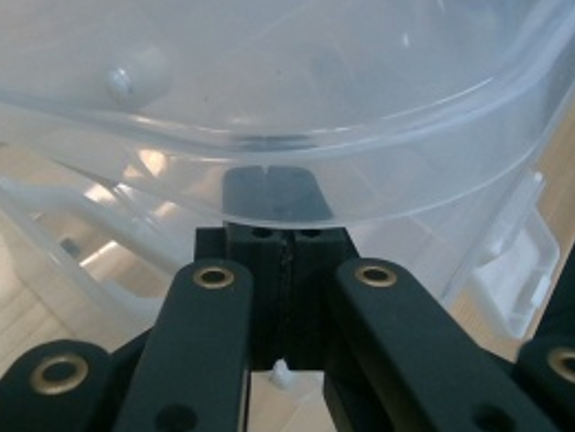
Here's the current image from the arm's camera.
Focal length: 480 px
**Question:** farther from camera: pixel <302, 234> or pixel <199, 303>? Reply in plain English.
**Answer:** I'd go with pixel <302, 234>.

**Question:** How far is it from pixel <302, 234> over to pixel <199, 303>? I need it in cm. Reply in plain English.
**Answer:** I'd say 3.0 cm.

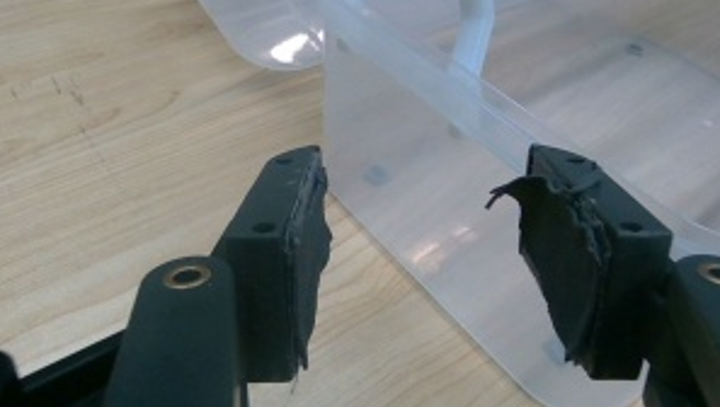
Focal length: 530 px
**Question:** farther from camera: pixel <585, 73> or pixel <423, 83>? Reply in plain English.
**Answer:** I'd go with pixel <585, 73>.

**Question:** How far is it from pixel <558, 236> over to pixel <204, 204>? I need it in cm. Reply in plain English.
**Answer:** I'd say 18.8 cm.

